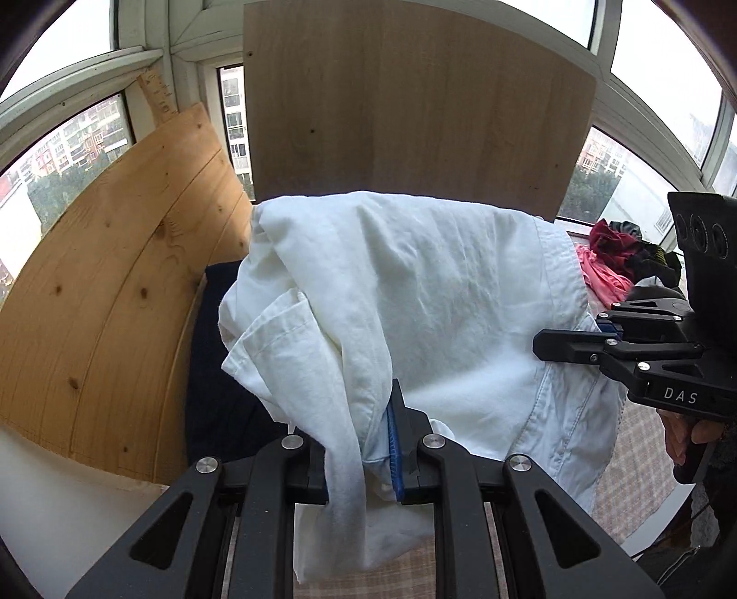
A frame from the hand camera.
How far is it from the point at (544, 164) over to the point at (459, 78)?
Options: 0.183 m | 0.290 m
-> 0.183 m
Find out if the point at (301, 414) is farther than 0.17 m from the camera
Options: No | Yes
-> No
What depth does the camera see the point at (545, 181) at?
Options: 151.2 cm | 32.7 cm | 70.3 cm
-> 32.7 cm
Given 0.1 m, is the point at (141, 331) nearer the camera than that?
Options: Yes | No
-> No
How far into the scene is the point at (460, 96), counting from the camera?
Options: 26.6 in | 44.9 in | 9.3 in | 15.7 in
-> 9.3 in
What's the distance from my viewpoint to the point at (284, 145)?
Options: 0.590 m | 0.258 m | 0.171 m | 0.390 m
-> 0.258 m
